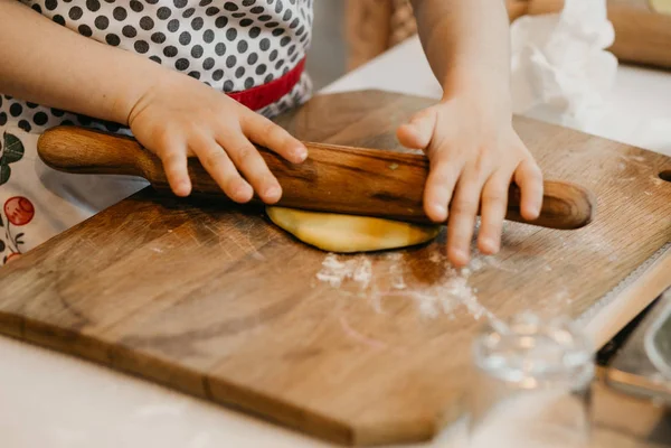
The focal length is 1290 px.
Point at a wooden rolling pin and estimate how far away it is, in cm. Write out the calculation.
Location: (305, 180)
Endpoints: (37, 145), (592, 207)
Size in the image = √((592 - 37)² + (207 - 145)²) = 558 px
Actual size ≈ 37.1 cm
Depth = focal length × actual size / size in the image = 1290 × 37.1 / 558 = 85.8 cm
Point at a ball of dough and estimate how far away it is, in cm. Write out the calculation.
Location: (349, 231)
Endpoints: (271, 220), (436, 235)
Size in the image = √((436 - 271)² + (235 - 220)²) = 166 px
Actual size ≈ 10.9 cm
Depth = focal length × actual size / size in the image = 1290 × 10.9 / 166 = 84.7 cm
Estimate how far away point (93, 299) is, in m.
0.79
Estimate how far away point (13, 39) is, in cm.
88.4
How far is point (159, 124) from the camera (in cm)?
87.1
